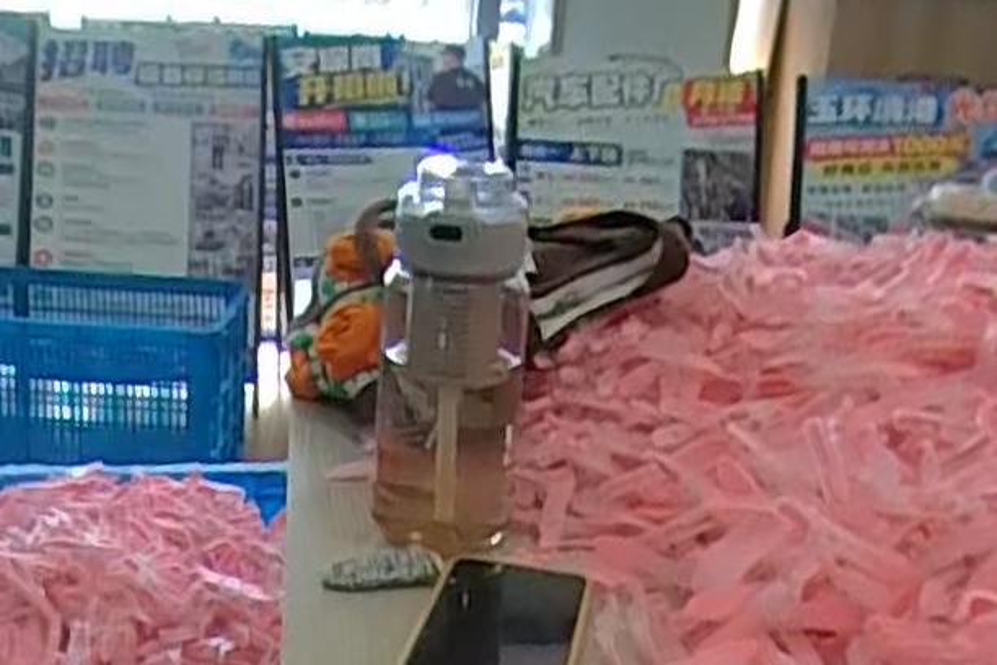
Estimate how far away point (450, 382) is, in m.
0.626
